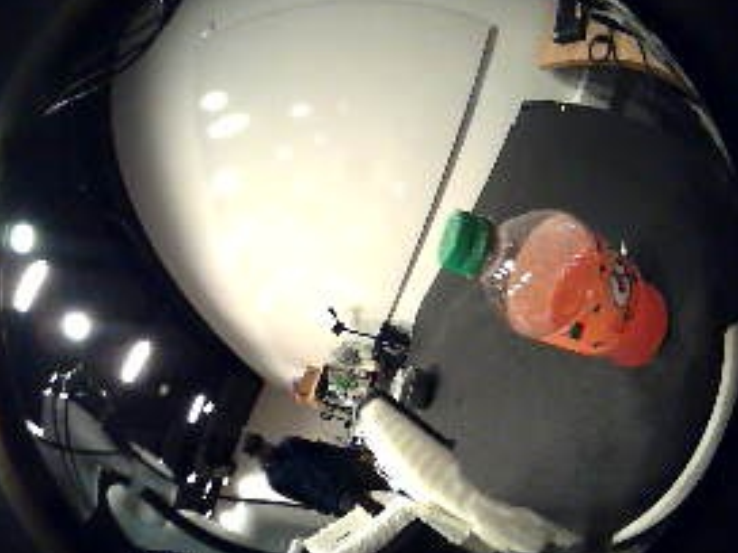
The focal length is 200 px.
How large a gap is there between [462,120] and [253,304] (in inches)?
89.94

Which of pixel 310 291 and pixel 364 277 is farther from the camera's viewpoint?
pixel 310 291

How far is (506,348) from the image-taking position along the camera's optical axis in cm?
31.7

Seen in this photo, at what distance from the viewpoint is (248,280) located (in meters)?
1.736

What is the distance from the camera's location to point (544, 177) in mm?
313

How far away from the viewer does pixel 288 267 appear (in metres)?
1.431

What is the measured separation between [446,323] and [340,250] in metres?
0.734

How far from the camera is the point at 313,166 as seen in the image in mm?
883

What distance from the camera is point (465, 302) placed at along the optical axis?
0.583 metres

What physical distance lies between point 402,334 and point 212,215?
5.687ft

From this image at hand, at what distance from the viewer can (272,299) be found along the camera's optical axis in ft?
5.933

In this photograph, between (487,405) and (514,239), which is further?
(487,405)

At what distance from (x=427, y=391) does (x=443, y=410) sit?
120mm

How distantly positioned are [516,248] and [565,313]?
0.124 feet

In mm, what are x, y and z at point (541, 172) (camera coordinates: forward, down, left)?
(326, -228, -362)

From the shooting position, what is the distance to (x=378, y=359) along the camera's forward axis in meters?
1.771

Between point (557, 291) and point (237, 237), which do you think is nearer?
point (557, 291)

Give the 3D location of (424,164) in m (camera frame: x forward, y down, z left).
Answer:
(0.736, -0.441, -0.213)

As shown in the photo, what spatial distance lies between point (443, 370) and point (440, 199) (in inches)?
26.39

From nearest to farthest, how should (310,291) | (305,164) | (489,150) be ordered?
(489,150)
(305,164)
(310,291)

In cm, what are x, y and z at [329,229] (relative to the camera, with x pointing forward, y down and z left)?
(110.6, -25.9, 21.4)

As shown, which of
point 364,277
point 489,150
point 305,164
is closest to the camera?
point 489,150

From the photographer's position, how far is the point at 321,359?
244.5cm
